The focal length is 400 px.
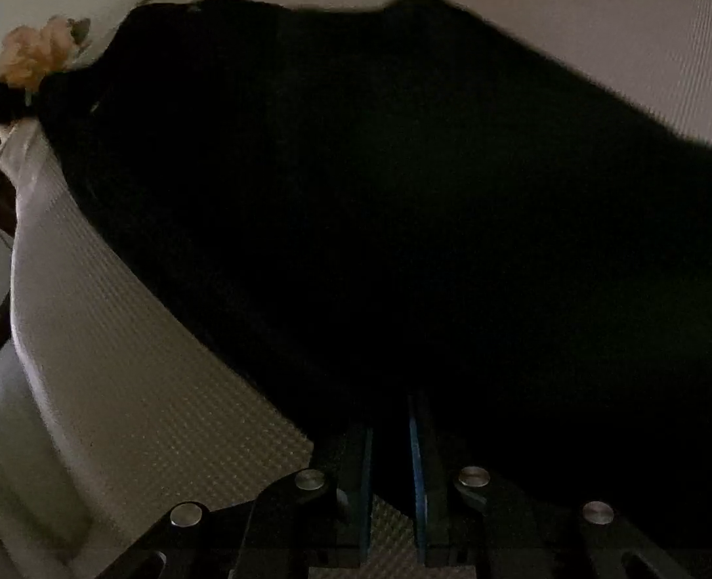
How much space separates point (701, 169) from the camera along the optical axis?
0.12 meters

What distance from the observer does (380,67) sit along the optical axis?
0.18 metres

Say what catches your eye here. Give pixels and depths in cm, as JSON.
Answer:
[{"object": "mattress", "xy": [163, 415], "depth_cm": 14.4}, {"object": "pants", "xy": [459, 218], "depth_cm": 13.6}]

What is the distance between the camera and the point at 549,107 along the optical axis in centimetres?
15.2

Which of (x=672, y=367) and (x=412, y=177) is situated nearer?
(x=672, y=367)

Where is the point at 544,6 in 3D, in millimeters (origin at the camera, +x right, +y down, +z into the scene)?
(125, -199, 207)

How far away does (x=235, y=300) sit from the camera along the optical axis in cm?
14.2

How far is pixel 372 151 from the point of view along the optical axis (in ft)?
0.51

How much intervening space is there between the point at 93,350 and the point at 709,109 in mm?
353

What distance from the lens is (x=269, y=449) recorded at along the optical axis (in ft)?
0.42

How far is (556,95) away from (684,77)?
11.0 centimetres

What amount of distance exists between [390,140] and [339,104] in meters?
0.04

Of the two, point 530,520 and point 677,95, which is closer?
point 530,520

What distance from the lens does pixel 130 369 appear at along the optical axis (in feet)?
0.52

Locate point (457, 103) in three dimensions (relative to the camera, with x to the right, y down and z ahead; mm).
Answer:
(43, -82, 160)

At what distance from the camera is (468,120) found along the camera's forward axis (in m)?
0.15

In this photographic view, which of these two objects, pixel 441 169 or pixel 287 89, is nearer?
pixel 441 169

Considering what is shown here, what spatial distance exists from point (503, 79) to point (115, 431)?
9.35 inches
